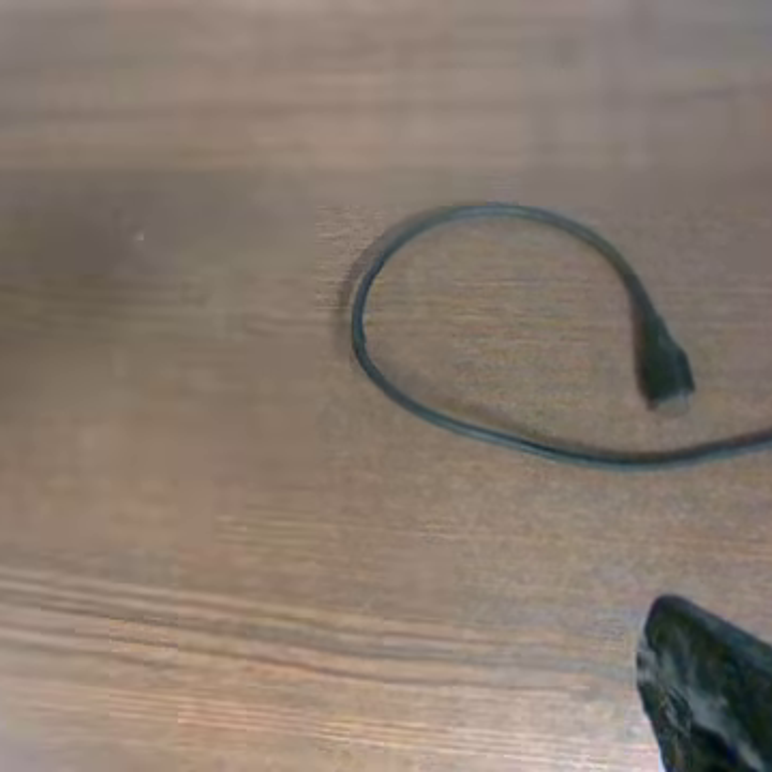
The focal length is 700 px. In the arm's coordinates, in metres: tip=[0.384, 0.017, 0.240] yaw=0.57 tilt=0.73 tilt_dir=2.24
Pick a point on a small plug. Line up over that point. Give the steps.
Small plug: at (665, 376)
Where the gripper would land: (358, 610)
Error right in the image ≈ 0.156 m
Error up in the image ≈ 0.113 m
Image right, in the arm's axes = (cos(yaw), sin(yaw)) = (cos(0.57), sin(0.57)) = (0.842, 0.540)
Image up, in the arm's axes = (-sin(yaw), cos(yaw)) = (-0.540, 0.842)
Move = error right × image right + error up × image up = 0.156 × (0.842, 0.540) + 0.113 × (-0.540, 0.842) = (0.070, 0.179) m
Target = tip + move = (0.384, 0.017) + (0.070, 0.179) = (0.454, 0.196) m
Distance to move = √(0.070² + 0.179²) = 0.192 m
Lined up to begin with (within 0.02 m)? 0.192 ≥ 0.02, so no
